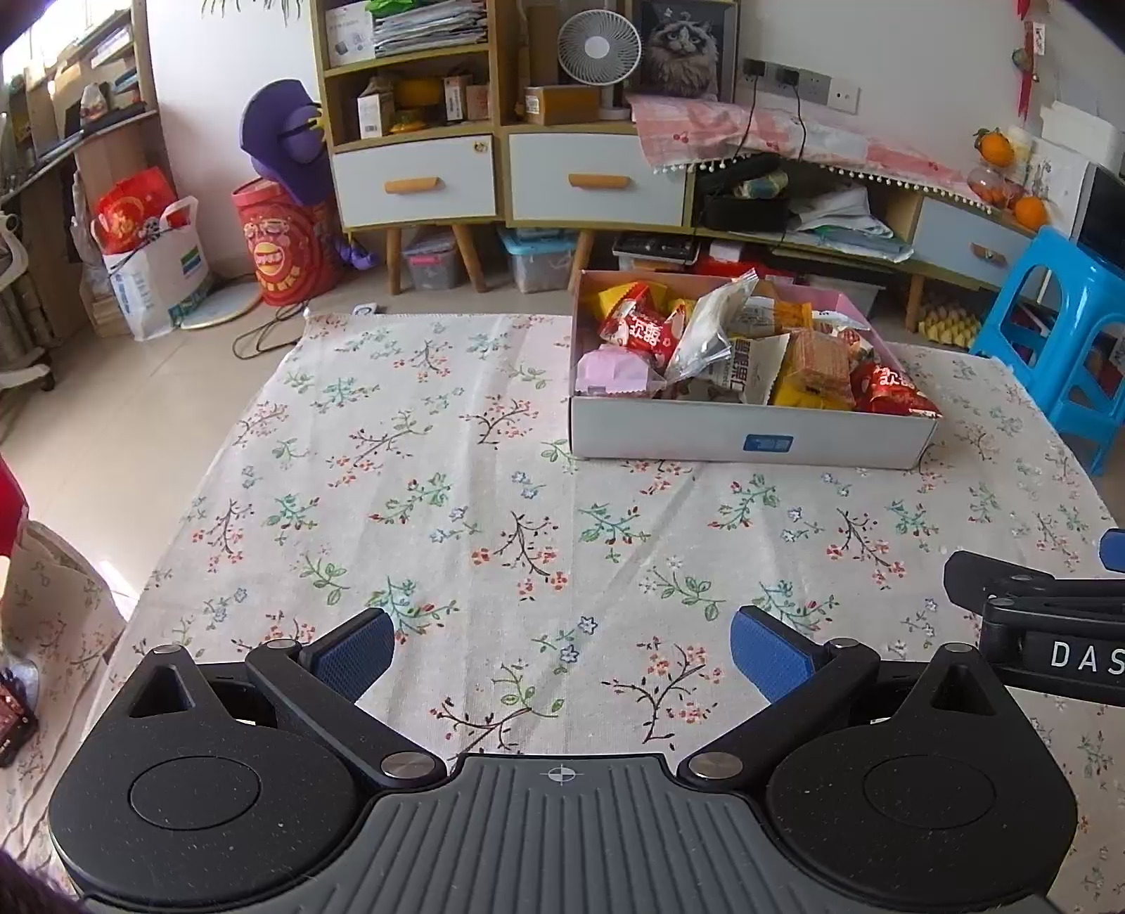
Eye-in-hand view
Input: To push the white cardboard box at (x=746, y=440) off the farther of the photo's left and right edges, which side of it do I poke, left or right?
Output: right
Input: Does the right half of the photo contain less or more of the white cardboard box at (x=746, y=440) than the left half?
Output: more
